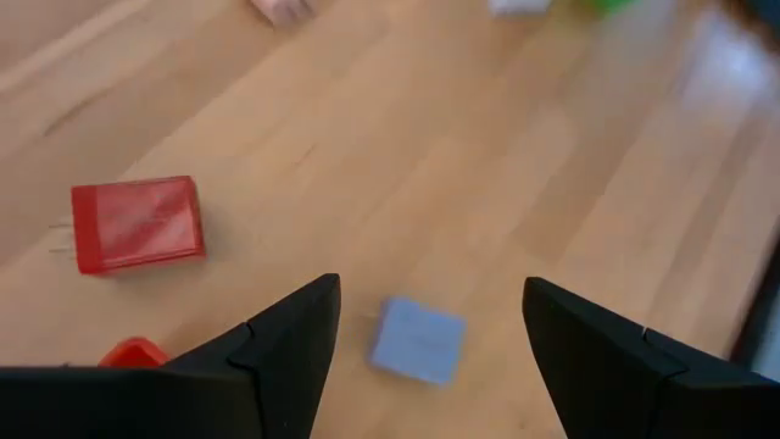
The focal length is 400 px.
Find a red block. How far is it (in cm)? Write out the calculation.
Pixel: (138, 226)
Edge pixels: (132, 181), (141, 265)
Size in the image = √((141 - 132)² + (265 - 181)²) = 84 px
Actual size ≈ 4.5 cm
Distance = focal length · actual size / size in the image = 400 · 4.5 / 84 = 21.4 cm
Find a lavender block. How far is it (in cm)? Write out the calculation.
Pixel: (417, 339)
Edge pixels: (375, 329), (460, 351)
Size in the image = √((460 - 375)² + (351 - 329)²) = 88 px
Actual size ≈ 6.0 cm
Distance = focal length · actual size / size in the image = 400 · 6.0 / 88 = 27.3 cm
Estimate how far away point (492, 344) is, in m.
0.303
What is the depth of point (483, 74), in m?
0.353
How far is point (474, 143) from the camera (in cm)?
33.6
